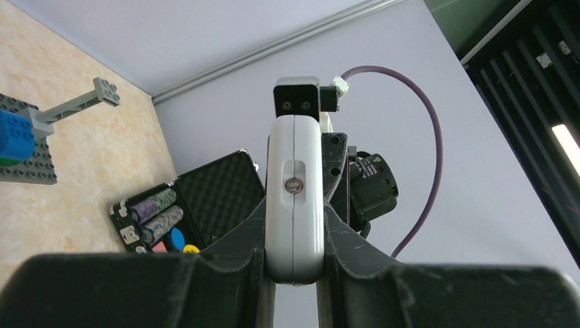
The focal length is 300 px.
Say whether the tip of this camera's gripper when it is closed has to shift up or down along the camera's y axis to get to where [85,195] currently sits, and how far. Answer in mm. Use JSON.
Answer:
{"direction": "down", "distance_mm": 32}

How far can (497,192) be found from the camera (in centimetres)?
84.1

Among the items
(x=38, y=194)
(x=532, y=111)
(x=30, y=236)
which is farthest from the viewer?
(x=532, y=111)

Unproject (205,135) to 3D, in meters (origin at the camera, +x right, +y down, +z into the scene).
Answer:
(-0.285, -0.091, 0.945)

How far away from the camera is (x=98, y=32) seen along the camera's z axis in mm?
645

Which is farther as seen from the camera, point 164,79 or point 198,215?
point 164,79

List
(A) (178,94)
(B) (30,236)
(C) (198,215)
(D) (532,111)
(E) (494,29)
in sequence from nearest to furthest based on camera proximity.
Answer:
1. (B) (30,236)
2. (C) (198,215)
3. (A) (178,94)
4. (E) (494,29)
5. (D) (532,111)

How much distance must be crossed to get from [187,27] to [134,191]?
426 mm

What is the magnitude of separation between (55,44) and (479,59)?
8.517ft

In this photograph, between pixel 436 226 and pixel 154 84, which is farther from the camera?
pixel 154 84

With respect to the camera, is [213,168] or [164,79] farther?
[164,79]

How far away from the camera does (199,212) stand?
29.67 inches

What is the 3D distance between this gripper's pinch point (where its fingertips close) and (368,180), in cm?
19.0

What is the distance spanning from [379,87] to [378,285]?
0.947m

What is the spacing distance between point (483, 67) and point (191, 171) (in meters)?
2.555

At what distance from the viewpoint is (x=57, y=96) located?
51.7cm

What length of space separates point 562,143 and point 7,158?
2638 mm

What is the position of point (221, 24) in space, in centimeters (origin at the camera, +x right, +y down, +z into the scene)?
(-19.6, -37.1, 78.4)

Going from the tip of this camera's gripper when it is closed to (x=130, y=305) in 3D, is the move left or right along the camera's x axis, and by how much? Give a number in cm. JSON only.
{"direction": "left", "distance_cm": 1.8}

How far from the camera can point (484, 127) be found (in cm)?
87.1

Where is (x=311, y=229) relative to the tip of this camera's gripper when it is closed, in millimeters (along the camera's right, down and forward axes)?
(5, 1, -59)

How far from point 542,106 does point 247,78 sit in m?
2.142

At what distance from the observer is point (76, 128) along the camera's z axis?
0.530m

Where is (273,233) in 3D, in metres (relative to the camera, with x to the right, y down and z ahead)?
(-0.007, 0.021, 0.091)

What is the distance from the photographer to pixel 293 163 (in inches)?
3.88

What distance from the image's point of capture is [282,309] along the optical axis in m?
0.856

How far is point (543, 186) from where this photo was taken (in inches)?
85.57
